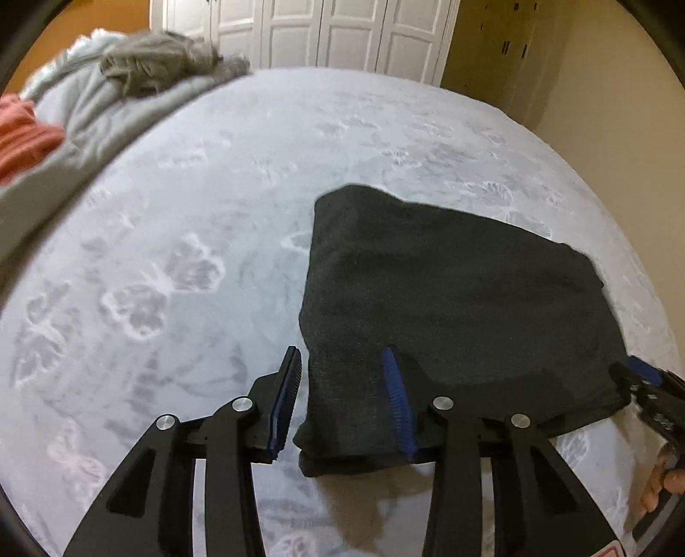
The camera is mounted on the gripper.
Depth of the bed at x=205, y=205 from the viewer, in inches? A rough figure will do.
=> roughly 10 in
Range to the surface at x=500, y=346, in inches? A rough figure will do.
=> roughly 6 in
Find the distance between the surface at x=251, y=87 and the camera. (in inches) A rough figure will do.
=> roughly 24 in
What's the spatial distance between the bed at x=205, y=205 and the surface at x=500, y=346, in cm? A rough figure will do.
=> roughly 29 cm
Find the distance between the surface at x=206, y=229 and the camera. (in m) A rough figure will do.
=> roughly 0.22 m
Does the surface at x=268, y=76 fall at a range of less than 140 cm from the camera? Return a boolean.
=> true
